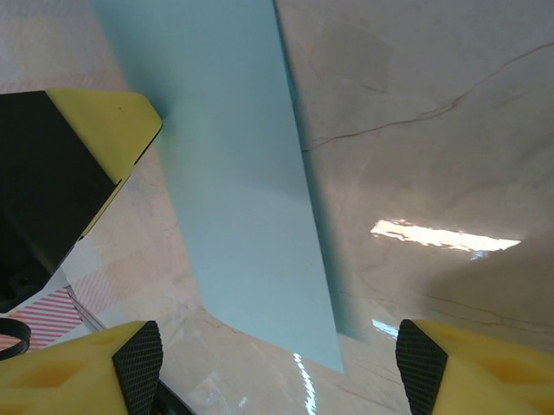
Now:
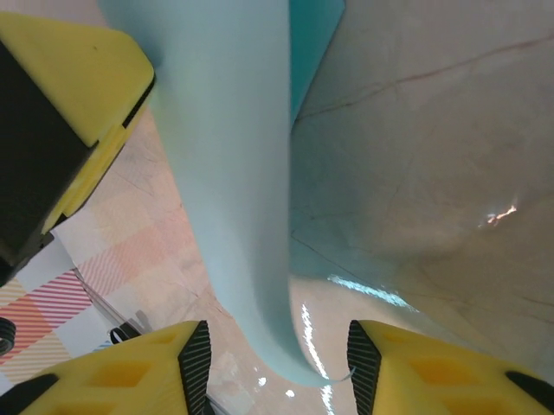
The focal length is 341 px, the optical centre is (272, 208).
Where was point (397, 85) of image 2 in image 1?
[336, 139]
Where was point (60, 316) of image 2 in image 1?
[49, 334]
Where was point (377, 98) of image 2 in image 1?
[324, 147]
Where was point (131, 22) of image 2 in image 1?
[144, 75]
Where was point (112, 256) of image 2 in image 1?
[108, 272]
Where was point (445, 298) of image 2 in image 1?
[379, 299]
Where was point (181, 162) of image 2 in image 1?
[179, 187]
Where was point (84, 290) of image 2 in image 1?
[75, 309]
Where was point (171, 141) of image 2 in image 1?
[171, 170]
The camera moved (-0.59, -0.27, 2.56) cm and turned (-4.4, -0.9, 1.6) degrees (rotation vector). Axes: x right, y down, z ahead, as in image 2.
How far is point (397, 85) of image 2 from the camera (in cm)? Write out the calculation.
In image 1: (336, 139)
Lens distortion: small
With the camera's turn undone = (336, 139) rotated by (4.4, 0.9, -1.6) degrees = (340, 109)
Shift in x = 340 - 397 = -57 px
Pixels from centre = 340 - 272 = 68 px
Depth = (focal length * move right - pixels from centre * move ahead) / shift = (341 * (-0.59) - 68 * 2.56) / (-57) = (-201.19 - 174.08) / (-57) = -375.27 / (-57) = 6.6 cm
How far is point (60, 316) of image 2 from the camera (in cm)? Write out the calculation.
In image 1: (49, 334)
Lens distortion: small
With the camera's turn undone = (49, 334) rotated by (4.4, 0.9, -1.6) degrees = (65, 310)
Shift in y = 310 - 316 = -6 px, too small to triangulate
Depth by eye ≈ 60.2 cm
